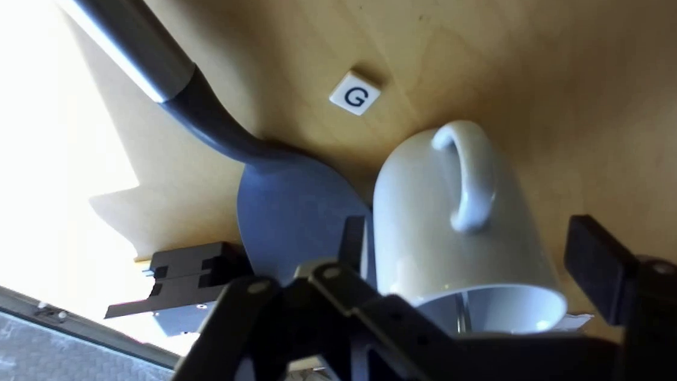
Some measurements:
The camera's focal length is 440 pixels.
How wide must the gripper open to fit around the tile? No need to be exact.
2 cm
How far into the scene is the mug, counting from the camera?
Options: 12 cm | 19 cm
19 cm
